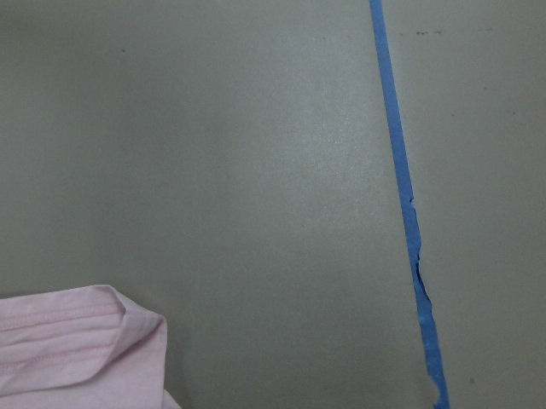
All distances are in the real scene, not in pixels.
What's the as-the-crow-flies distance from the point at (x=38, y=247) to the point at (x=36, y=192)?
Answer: ~4.2 centimetres
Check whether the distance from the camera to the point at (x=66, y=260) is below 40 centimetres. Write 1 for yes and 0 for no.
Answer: 1
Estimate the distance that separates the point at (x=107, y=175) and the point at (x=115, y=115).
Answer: ~5.1 centimetres
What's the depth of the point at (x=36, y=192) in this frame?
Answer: ~28.6 centimetres
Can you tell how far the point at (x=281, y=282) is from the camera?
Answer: ~26.0 centimetres
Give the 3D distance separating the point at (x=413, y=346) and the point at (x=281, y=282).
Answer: ~9.1 centimetres
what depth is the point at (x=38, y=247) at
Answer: ~27.2 centimetres
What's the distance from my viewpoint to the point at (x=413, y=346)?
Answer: ~24.5 centimetres
